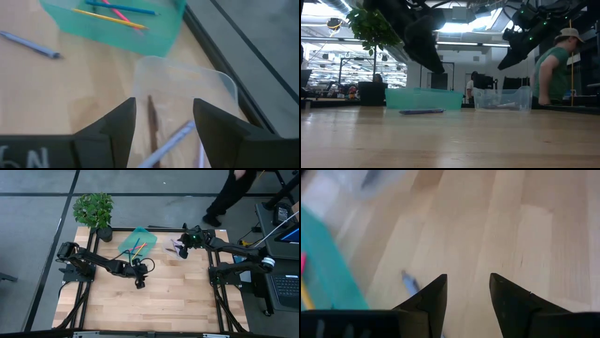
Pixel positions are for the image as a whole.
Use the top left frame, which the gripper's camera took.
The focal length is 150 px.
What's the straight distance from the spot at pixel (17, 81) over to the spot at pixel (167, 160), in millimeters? 284 millimeters
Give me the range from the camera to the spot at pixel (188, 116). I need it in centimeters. 26.5 centimeters
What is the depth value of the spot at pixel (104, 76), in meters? 0.285 meters
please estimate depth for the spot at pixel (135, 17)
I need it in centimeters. 37.0 centimeters
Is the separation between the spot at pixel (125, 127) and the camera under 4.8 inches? yes
